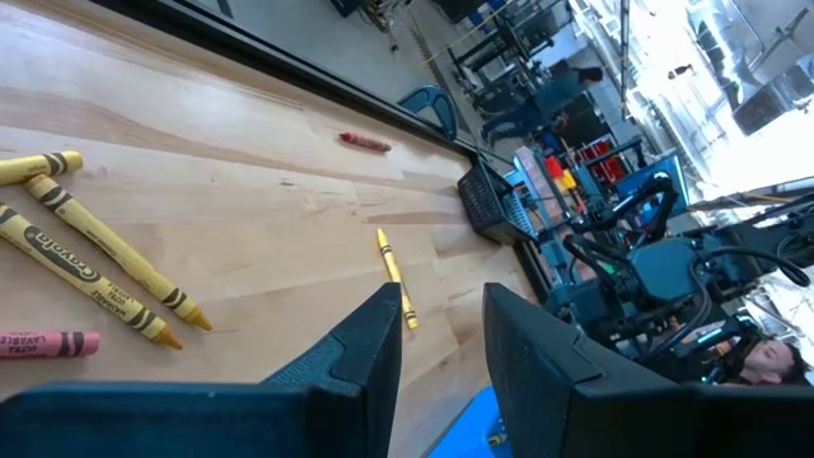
### Suppose the red crayon at pixel (349, 138) is to be moved into the pink crayon at pixel (48, 344)'s column of the photo. Is the needed shift toward the right?
No.

### If the yellow crayon at pixel (43, 188) is nudged a bit to the left in the camera view, does the horizontal gap between it and the red crayon at pixel (349, 138) shrink?
No.

### To back away from the yellow crayon at pixel (43, 188), should the gripper move toward the right or left side of the image?
Right.

### Moving the pink crayon at pixel (48, 344) the least distance sideways to touch a side border, which border, left or right, would it touch?
Left.

### Would it be correct to say the yellow crayon at pixel (43, 188) sits farther from the lens than the red crayon at pixel (349, 138)?
No.

